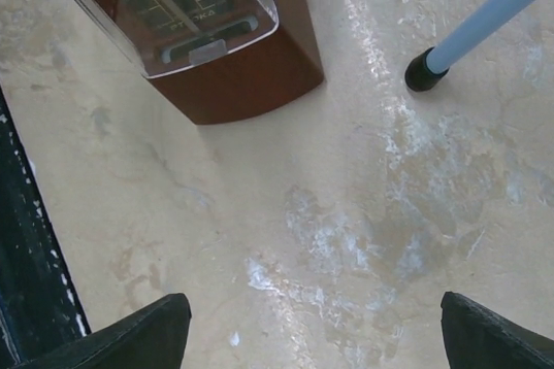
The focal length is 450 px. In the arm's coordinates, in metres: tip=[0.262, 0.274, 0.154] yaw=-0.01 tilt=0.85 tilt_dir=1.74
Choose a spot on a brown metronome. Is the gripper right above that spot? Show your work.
Brown metronome: at (225, 53)
Spot straight below the gripper: (357, 294)
Gap right in the picture ~ -0.057 m
Gap up in the picture ~ 0.125 m
Picture right, in the arm's axes = (cos(yaw), sin(yaw)) = (cos(-0.01), sin(-0.01)) = (1.000, -0.010)
Picture up, in the arm's axes = (-sin(yaw), cos(yaw)) = (0.010, 1.000)
Move = gap right * picture right + gap up * picture up = -0.057 * (1.000, -0.010) + 0.125 * (0.010, 1.000) = (-0.056, 0.126) m
Goal = tip + move = (0.262, 0.274) + (-0.056, 0.126) = (0.206, 0.400) m
Length of the move = sqrt((-0.056)**2 + 0.126**2) = 0.138 m
Lined up (within 0.02 m)? 0.138 >= 0.02, so no
